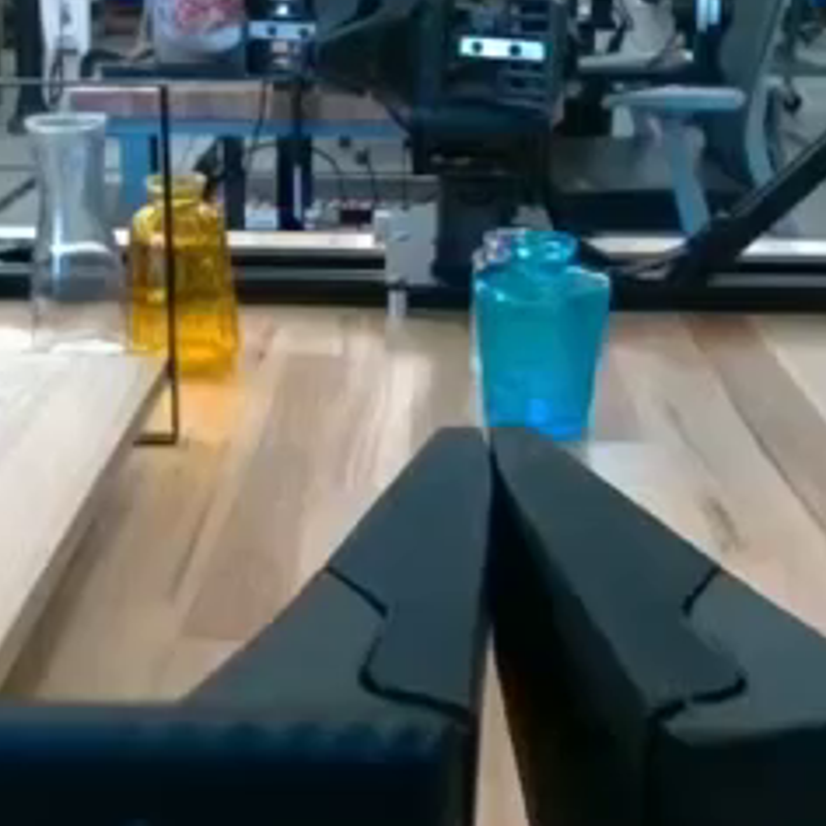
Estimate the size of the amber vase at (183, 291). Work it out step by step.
Real size ≈ 11.4 cm
Endpoints: (178, 175), (187, 371)
Size in the image = √((187 − 178)² + (371 − 175)²) = 196 px
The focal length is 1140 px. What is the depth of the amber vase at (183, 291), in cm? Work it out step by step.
Depth = focal length × real size ÷ size in the image = 1140 × 11.4 ÷ 196 = 66.3 cm
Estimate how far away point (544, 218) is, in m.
0.768
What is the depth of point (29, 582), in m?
0.370
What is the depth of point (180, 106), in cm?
176.3
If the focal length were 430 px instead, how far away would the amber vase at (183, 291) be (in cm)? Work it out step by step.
Depth = focal length × real size ÷ size in the image = 430 × 11.4 ÷ 196 = 25.0 cm
